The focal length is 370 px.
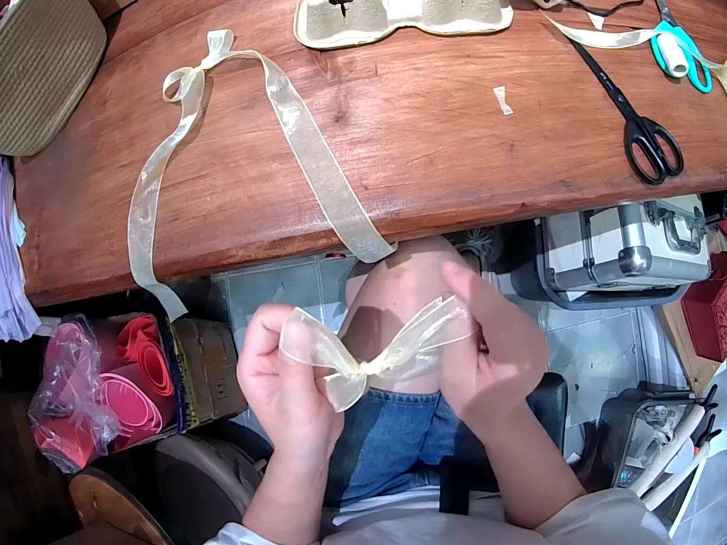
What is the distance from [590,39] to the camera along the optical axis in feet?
0.86

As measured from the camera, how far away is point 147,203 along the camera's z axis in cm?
30.9

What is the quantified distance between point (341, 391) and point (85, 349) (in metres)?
0.85

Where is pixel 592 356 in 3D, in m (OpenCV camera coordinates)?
(0.670, 0.261, 0.917)

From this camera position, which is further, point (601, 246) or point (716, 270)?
point (716, 270)

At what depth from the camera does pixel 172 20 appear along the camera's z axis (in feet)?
1.20

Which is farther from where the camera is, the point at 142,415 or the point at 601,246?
the point at 142,415

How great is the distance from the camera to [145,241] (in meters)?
0.30

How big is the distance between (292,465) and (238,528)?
0.600 ft

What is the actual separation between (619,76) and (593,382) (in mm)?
932

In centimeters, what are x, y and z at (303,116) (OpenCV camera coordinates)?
(-5.3, -13.1, 28.9)

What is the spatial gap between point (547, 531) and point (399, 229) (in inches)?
12.86

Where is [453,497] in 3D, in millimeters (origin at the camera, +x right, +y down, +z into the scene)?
(90, 242, 331)

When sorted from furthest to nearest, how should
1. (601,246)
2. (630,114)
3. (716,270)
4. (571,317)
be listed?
(571,317) → (716,270) → (601,246) → (630,114)

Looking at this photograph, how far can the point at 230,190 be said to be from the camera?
0.979 ft

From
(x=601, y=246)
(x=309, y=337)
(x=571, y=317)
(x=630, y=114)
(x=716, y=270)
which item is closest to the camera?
(x=309, y=337)

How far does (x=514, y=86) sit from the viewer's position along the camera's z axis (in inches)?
10.57

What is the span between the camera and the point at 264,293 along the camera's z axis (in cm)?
107.4

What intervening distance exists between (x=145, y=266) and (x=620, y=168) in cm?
44.1

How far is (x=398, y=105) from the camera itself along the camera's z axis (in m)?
0.28

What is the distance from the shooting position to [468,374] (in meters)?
0.21

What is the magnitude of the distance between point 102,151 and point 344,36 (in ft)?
1.05

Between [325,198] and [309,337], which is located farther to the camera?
[325,198]
